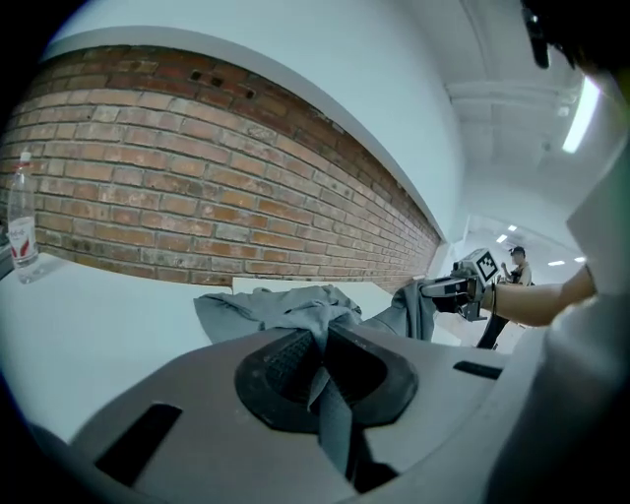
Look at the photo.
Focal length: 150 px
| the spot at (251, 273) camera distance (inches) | 21.8 |
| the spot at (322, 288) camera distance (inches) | 21.5 |
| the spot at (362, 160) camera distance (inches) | 26.3 |
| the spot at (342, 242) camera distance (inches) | 30.7 |
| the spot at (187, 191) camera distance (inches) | 13.5 |
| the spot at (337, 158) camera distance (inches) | 23.2 |
